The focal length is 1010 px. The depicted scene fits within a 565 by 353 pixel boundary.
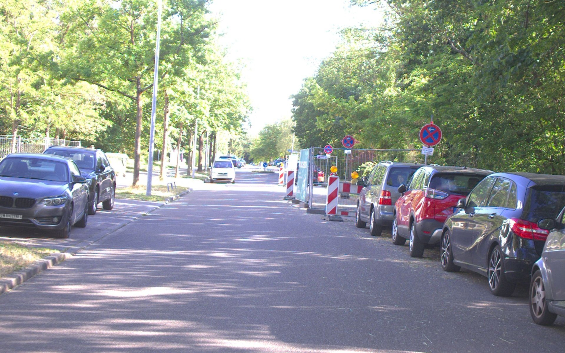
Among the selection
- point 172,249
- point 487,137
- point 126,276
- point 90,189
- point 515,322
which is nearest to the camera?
point 515,322

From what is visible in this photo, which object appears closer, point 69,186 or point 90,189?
point 69,186

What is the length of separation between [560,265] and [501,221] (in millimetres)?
2916

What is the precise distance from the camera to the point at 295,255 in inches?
644

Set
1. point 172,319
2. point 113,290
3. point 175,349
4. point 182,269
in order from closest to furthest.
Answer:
point 175,349
point 172,319
point 113,290
point 182,269

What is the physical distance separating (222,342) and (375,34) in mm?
37753

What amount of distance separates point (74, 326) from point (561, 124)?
19496 millimetres

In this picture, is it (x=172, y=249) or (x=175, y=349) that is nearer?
(x=175, y=349)

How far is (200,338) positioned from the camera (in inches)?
344

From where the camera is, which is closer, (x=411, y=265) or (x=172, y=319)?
(x=172, y=319)

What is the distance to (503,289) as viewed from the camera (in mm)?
12278

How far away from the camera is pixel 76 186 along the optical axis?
18224mm

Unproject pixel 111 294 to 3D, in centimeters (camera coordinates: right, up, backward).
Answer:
(-188, -135, -1124)

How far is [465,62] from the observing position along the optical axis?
100ft

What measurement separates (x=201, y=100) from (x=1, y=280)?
5364 cm

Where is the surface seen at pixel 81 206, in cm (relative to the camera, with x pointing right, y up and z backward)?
(-356, -59, -1800)

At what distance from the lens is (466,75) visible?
2982 cm

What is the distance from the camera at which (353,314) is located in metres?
10.3

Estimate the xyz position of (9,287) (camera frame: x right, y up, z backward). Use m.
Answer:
(-3.01, -1.26, -11.19)

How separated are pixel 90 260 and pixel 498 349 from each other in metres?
7.73

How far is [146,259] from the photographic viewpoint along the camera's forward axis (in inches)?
600

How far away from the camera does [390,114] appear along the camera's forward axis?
38.3 metres

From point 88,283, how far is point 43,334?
3.59 m
